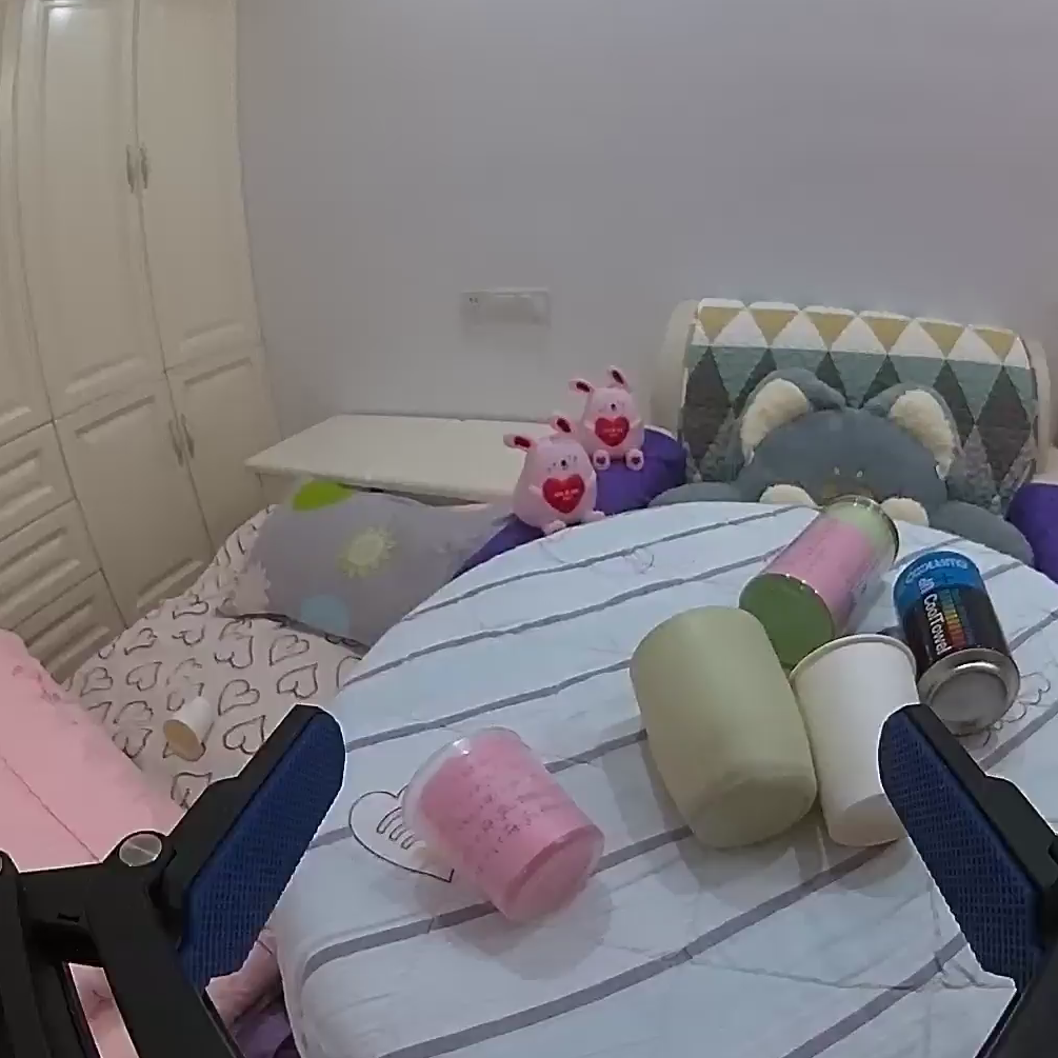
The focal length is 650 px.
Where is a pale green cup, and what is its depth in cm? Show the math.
Pixel: (717, 706)
Endpoints: (650, 750), (796, 702)
Size in pixels = sqrt((796 - 650)**2 + (750 - 702)**2) = 154 px
True size ~ 7.2 cm
Depth = focal length * true size / size in pixels = 650 * 7.2 / 154 = 30.4 cm
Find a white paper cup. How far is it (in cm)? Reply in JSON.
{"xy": [852, 683], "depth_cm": 28.6}
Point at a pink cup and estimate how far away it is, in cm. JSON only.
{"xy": [483, 802], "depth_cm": 24.1}
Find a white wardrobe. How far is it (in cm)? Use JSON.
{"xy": [97, 322], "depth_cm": 127.4}
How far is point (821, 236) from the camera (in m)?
1.130
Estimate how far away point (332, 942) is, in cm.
22.3
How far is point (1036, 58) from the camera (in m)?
0.778
